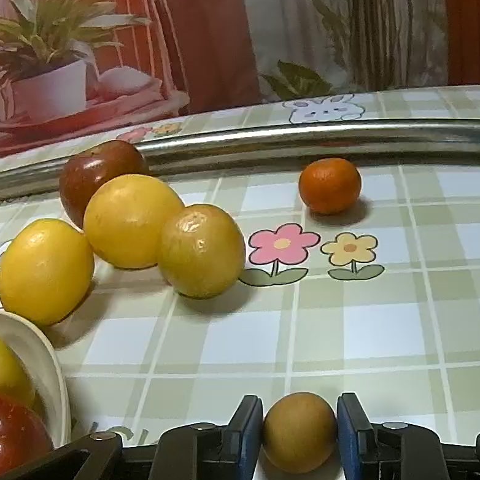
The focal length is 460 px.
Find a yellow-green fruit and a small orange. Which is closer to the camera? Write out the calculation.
Yellow-green fruit: pixel (49, 264), depth ≈ 21.6 cm
Small orange: pixel (332, 180), depth ≈ 26.1 cm
Depths: 21.6 < 26.1
Closer to the camera: yellow-green fruit
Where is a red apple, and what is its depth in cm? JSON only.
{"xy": [93, 167], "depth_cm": 26.7}
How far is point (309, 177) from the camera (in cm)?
26.6
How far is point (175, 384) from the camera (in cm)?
20.2
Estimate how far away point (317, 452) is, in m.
0.135
